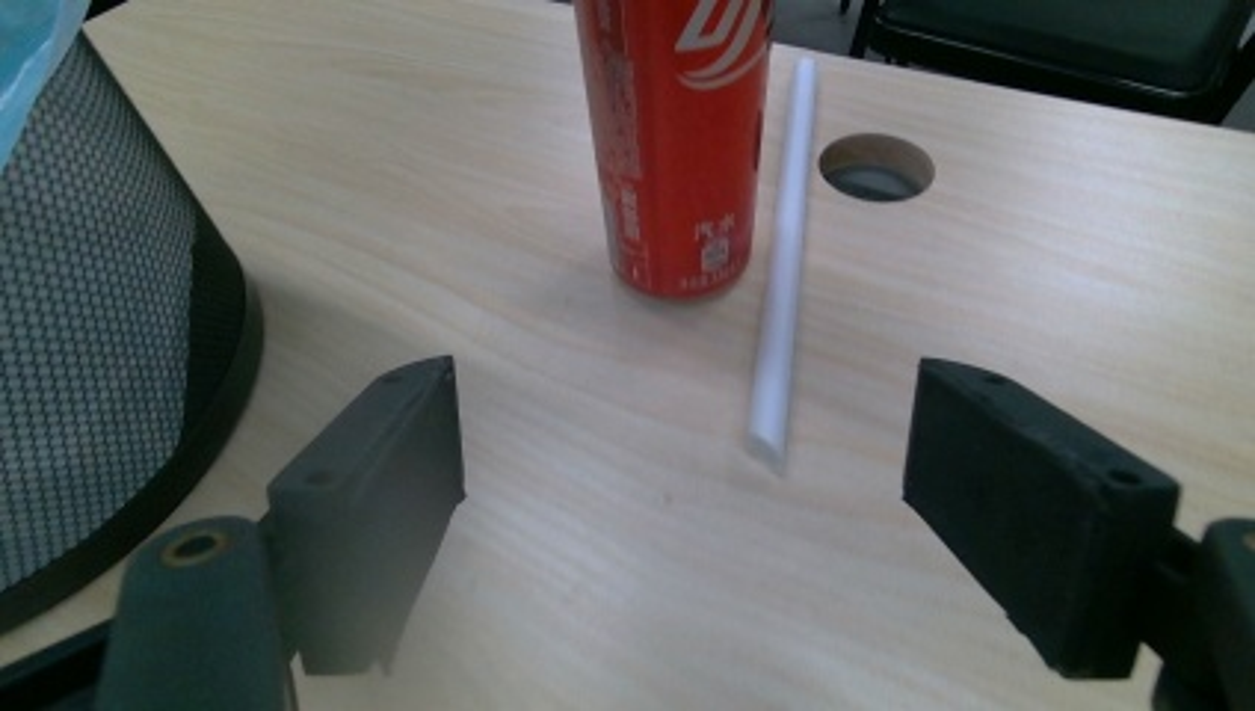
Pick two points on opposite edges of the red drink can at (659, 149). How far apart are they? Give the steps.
Actual span ≈ 5.3 cm
Edges: (596, 149), (759, 149)
Span in pixels = 759 - 596 = 163 px
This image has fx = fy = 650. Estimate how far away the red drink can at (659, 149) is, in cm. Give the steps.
Distance = focal length · actual span / span in pixels = 650 · 5.3 / 163 = 21.1 cm
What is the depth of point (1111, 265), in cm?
24.3
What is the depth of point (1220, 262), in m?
0.240
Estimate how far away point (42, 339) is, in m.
0.170
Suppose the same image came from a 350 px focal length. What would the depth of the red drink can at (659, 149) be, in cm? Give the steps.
Distance = focal length · actual span / span in pixels = 350 · 5.3 / 163 = 11.4 cm
